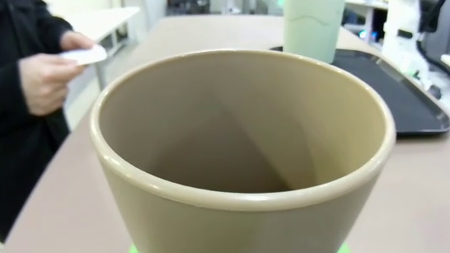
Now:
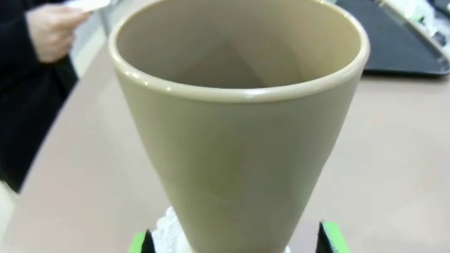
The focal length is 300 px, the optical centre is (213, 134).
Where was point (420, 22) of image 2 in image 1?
[415, 76]
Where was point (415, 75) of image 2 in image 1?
[416, 134]
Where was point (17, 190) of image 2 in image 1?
[2, 240]
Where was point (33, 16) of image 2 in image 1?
[26, 66]
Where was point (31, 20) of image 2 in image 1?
[24, 69]
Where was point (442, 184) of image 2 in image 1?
[447, 247]
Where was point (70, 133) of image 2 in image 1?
[56, 192]
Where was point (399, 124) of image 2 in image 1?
[401, 187]
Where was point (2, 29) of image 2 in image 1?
out of view
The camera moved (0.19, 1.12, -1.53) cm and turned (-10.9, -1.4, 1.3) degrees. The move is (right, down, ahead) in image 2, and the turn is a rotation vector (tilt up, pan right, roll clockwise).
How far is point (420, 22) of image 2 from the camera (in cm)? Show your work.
In image 1: (415, 76)
Lens distortion: too large to triangulate
Depth ≈ 75.0 cm
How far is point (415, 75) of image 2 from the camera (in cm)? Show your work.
In image 1: (416, 134)
Lens distortion: too large to triangulate
Depth ≈ 34.5 cm
